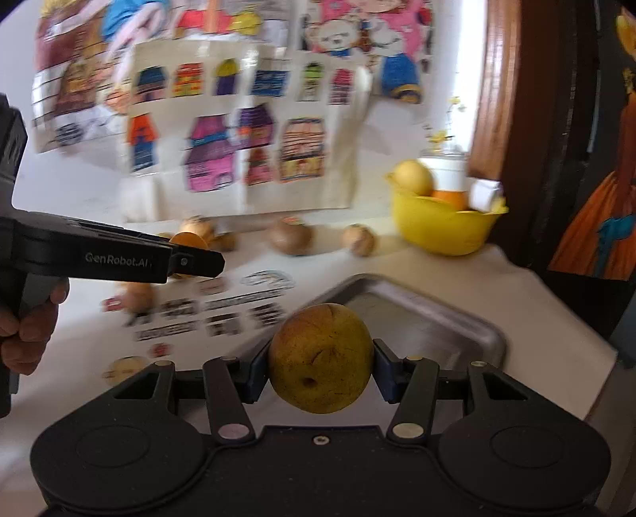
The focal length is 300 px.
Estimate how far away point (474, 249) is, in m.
0.431
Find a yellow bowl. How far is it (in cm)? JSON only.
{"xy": [441, 231], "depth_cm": 40.3}
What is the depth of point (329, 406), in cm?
10.9
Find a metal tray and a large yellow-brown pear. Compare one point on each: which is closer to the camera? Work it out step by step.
Metal tray: pixel (469, 330), depth ≈ 29.4 cm
Large yellow-brown pear: pixel (321, 358), depth ≈ 10.5 cm
Compare the depths: 10.5 < 29.4
Closer to the camera: large yellow-brown pear
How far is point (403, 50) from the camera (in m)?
0.390
